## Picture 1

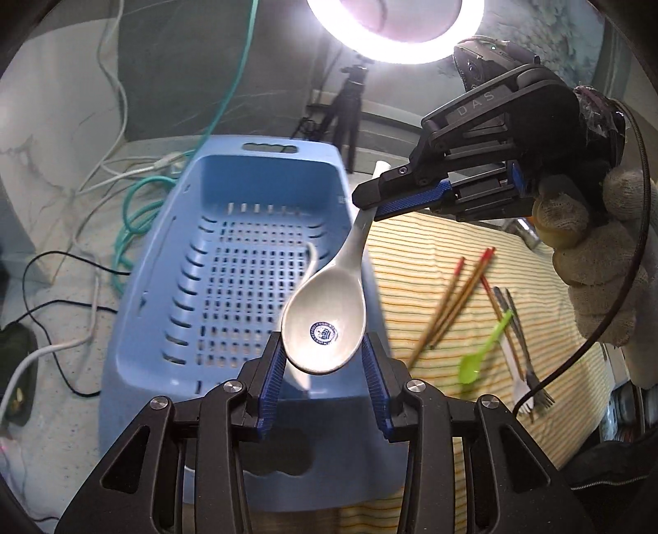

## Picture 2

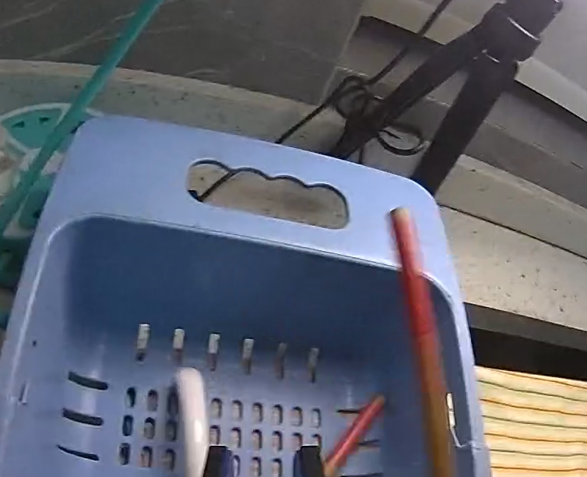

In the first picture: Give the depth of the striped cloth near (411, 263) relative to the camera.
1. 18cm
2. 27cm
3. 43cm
2
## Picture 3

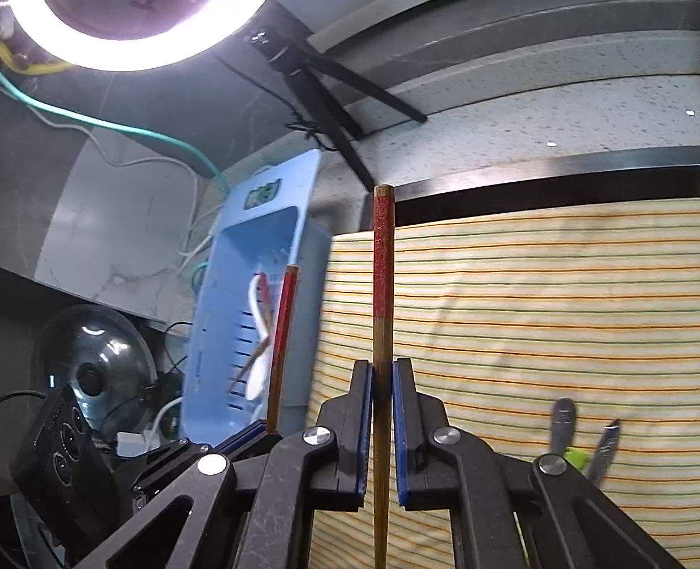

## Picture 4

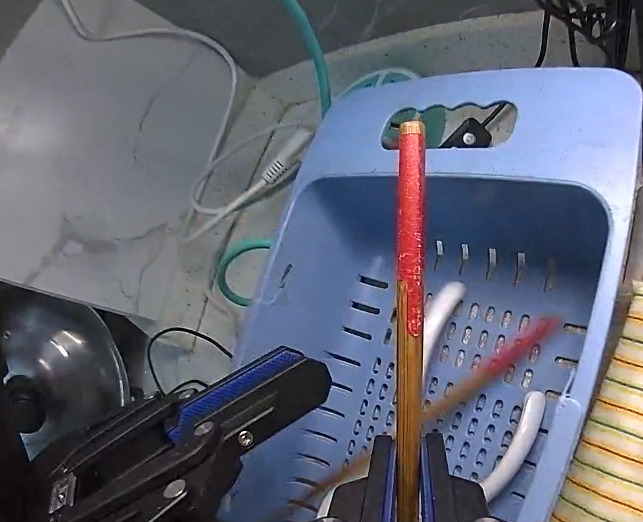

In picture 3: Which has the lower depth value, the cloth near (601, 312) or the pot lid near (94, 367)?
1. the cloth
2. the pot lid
1
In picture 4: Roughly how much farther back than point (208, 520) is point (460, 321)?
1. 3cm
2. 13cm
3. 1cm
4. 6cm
2
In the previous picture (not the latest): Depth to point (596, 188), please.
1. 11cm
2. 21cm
2
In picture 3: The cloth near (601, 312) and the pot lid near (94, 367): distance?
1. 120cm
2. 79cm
2
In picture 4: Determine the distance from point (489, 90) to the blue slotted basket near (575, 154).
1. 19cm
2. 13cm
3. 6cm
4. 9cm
3
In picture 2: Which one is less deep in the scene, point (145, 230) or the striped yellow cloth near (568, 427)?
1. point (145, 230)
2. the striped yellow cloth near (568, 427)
1
